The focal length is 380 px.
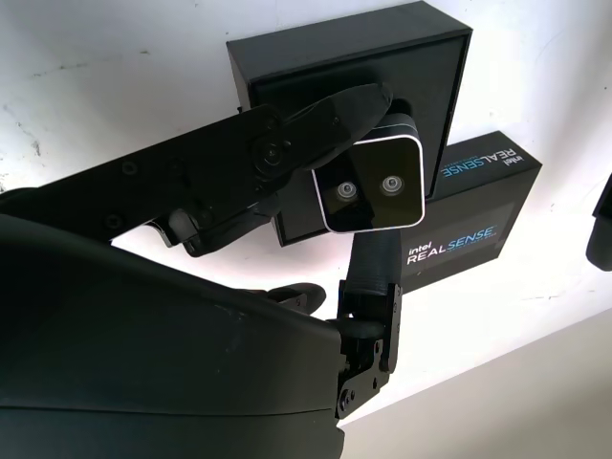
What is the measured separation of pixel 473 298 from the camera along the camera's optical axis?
440 mm

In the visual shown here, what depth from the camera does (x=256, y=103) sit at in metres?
0.129

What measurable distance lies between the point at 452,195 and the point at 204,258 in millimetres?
151

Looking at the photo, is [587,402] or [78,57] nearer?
[78,57]

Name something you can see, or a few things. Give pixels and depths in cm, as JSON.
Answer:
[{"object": "box", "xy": [286, 58], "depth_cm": 13.2}]

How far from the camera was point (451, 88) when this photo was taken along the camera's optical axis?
0.153m

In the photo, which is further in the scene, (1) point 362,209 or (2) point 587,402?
(2) point 587,402

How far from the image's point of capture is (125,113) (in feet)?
0.505

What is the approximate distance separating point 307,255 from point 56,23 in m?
0.185

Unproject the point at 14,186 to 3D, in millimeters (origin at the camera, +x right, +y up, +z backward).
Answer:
(-128, 19, -160)

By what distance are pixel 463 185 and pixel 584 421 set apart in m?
1.065

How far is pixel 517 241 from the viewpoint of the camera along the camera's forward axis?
14.66 inches

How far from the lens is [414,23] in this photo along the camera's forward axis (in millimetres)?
145

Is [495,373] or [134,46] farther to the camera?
[495,373]

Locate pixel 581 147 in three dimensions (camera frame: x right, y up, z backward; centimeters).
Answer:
(21.1, 6.5, -29.3)

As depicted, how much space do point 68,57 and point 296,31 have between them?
0.085 m

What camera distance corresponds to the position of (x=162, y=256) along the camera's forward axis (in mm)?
217

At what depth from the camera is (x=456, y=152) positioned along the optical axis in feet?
0.754
